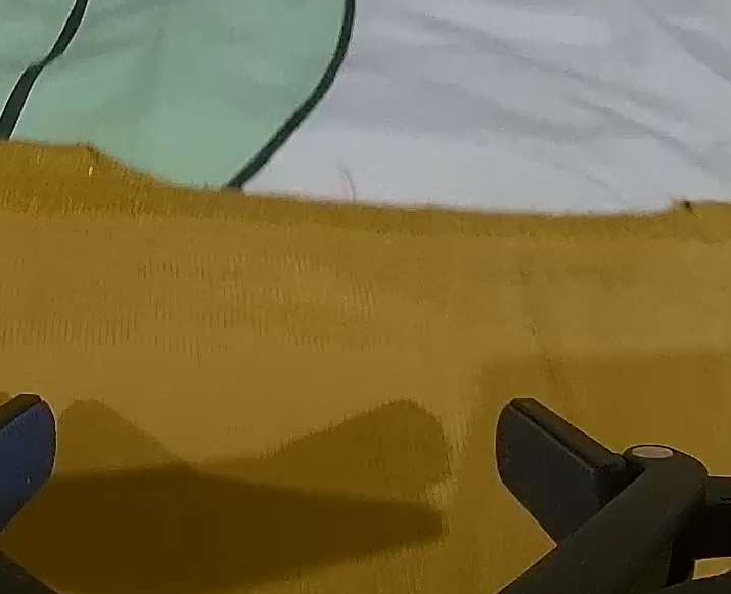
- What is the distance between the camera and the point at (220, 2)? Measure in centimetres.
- 23.5 cm
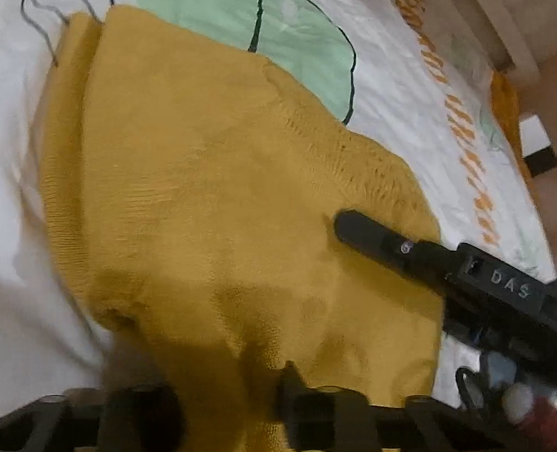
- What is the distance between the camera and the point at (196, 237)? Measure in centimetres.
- 13.6 cm
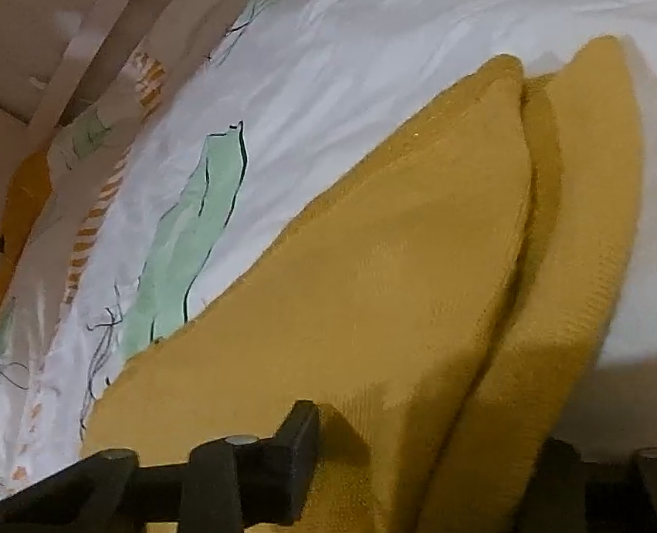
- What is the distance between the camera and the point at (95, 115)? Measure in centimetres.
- 111.1 cm
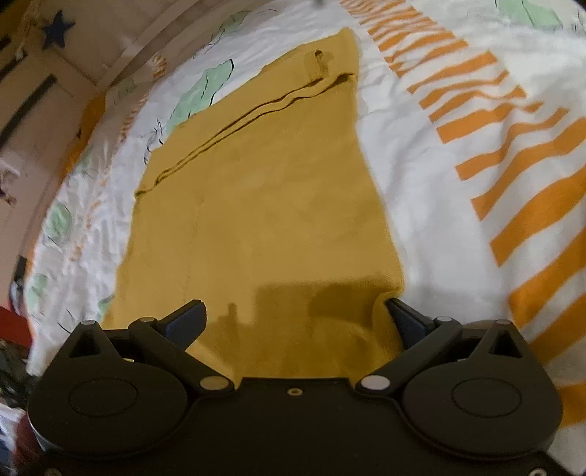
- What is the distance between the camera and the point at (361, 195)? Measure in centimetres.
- 17.7 cm
